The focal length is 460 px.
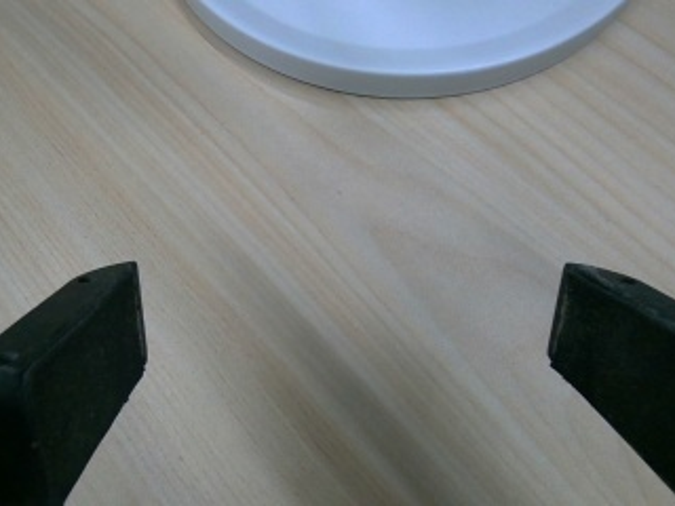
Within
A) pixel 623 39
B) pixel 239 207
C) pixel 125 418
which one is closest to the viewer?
pixel 125 418

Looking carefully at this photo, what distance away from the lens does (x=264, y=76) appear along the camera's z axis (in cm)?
17.0

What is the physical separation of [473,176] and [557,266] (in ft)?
0.131

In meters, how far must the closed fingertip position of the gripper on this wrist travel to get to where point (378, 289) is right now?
0.037

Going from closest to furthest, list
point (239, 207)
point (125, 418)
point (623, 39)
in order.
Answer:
point (125, 418) < point (239, 207) < point (623, 39)

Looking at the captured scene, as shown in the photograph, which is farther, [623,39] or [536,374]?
[623,39]

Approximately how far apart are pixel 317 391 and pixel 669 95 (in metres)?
0.161

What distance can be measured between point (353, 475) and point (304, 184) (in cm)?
9.2

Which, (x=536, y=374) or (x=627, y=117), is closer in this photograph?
(x=536, y=374)

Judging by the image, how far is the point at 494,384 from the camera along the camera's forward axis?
0.140m

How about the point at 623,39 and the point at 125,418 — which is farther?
the point at 623,39

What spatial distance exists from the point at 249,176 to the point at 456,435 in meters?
0.105

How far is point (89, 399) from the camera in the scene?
0.223 ft

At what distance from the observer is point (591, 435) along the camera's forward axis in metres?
0.136

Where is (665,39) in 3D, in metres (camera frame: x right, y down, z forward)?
(0.121, -0.079, 0.177)

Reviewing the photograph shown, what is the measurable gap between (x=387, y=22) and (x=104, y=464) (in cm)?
17.3

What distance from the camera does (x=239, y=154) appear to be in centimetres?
16.0

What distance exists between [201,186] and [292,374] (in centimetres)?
7.1

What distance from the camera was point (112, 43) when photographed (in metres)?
0.174

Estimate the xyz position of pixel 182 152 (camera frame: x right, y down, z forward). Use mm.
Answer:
(-55, -36, 160)

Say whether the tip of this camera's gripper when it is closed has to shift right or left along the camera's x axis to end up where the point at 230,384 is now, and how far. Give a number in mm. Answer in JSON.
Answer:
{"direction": "left", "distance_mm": 34}

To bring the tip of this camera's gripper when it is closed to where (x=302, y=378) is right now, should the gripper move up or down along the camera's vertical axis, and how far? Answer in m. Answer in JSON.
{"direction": "down", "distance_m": 0.032}

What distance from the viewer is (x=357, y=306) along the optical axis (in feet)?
0.478

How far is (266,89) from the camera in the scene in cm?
16.8

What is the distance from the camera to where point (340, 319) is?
144 mm

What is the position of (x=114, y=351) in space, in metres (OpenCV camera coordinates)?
(-0.038, 0.017, 0.075)

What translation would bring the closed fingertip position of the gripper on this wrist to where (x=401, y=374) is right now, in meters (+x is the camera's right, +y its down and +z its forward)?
(0.018, 0.030, 0.027)
